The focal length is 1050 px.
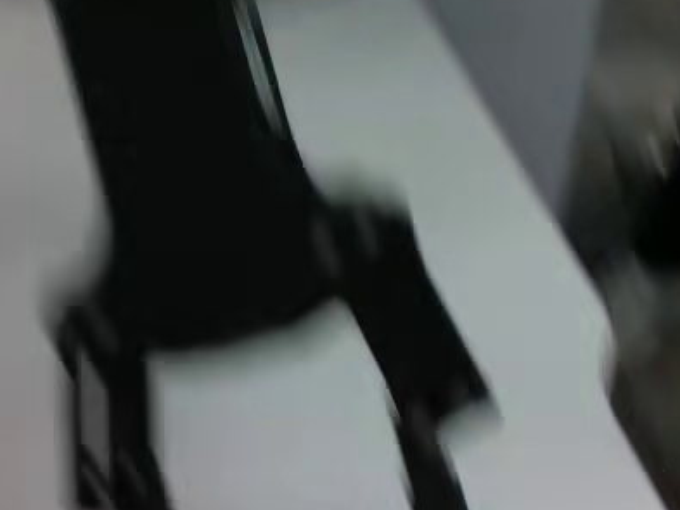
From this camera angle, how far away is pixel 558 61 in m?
0.809

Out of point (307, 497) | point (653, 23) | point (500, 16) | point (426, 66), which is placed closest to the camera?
point (307, 497)

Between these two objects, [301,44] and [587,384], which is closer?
[587,384]

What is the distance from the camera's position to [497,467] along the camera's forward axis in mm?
411

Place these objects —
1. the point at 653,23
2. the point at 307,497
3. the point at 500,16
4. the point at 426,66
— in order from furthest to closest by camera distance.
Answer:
the point at 653,23
the point at 500,16
the point at 426,66
the point at 307,497

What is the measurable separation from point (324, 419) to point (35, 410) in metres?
0.117

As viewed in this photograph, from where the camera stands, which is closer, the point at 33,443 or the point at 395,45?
the point at 33,443

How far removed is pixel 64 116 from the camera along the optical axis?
56.3cm

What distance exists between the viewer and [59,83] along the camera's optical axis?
58.4 centimetres

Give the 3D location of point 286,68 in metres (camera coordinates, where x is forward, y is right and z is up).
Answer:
(0.604, -0.031, 0.108)

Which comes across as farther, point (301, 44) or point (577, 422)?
point (301, 44)

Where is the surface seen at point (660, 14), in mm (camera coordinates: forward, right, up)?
(1700, 506, 383)

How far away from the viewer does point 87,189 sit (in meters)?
0.522

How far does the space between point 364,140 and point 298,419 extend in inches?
7.29

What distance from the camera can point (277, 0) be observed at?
65.6 cm

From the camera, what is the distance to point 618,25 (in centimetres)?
168.0

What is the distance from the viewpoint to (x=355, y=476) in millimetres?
406

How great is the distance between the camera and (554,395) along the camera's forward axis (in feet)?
1.437

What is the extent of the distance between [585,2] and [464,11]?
9.3cm

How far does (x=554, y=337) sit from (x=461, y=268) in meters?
0.055

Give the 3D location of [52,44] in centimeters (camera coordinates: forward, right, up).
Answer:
(61.1, -16.9, 12.4)

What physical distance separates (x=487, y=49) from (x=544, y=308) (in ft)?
1.182

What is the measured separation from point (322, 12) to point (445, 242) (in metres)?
0.213
